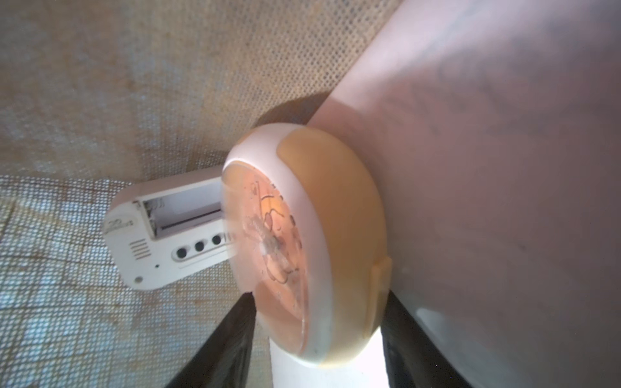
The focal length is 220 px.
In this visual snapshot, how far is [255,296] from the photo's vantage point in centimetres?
10.5

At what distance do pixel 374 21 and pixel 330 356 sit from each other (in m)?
0.10

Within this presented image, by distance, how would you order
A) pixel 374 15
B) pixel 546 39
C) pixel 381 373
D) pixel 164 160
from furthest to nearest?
pixel 164 160 → pixel 381 373 → pixel 374 15 → pixel 546 39

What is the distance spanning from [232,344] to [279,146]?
0.211 ft

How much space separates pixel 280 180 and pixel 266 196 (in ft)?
0.05

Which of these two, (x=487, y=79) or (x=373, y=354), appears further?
(x=373, y=354)

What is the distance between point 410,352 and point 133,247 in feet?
0.47

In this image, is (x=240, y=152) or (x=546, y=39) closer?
(x=546, y=39)

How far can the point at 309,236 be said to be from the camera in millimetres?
68

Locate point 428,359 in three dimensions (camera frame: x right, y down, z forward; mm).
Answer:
(34, 45, 61)

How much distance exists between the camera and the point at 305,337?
7.6cm

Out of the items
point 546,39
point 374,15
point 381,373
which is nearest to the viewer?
point 546,39

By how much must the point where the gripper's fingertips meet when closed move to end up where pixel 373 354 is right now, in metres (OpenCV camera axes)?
(0.032, 0.027, 0.014)

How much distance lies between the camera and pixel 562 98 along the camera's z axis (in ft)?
0.15

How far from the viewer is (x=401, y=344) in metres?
0.07

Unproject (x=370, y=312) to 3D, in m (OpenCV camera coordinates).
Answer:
(0.021, 0.039, 0.075)

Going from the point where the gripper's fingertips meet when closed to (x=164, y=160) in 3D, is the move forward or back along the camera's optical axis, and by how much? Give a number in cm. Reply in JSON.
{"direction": "forward", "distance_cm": 4.1}

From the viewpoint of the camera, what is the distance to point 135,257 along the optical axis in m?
0.13

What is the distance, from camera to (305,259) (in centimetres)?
6.8

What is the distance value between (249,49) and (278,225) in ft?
0.20

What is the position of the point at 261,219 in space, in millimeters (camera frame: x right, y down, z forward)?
(-20, 12, 92)

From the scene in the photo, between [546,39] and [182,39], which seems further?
[182,39]

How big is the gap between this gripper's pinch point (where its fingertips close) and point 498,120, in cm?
9.1

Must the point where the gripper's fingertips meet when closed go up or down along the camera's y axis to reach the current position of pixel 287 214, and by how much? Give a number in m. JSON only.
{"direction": "up", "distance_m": 0.043}

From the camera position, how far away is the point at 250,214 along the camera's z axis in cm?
9.7

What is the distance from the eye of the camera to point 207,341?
6.9 cm

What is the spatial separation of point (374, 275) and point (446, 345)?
0.128 ft
